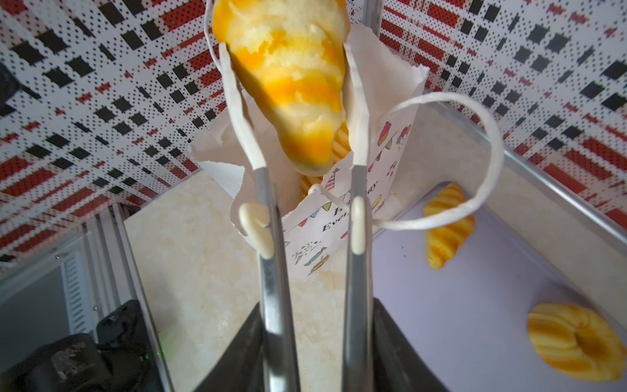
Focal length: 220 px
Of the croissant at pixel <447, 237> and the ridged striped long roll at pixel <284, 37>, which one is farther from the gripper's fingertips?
the croissant
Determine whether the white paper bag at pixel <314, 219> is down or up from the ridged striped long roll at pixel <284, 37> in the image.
down
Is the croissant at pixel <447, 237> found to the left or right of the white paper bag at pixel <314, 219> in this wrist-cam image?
right
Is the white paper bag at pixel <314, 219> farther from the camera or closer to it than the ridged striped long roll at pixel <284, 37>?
farther
